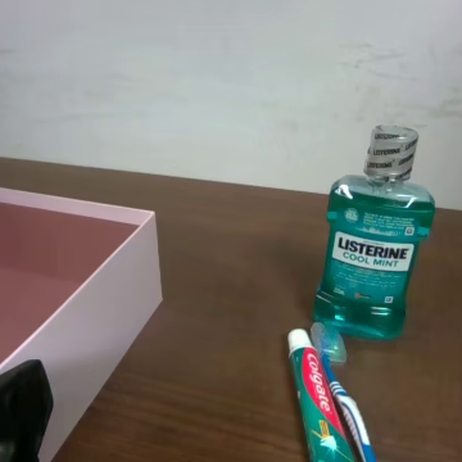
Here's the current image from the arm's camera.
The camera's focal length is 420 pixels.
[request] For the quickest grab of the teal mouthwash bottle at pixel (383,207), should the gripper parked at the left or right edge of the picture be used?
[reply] right
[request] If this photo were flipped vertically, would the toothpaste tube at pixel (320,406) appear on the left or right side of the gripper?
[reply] right
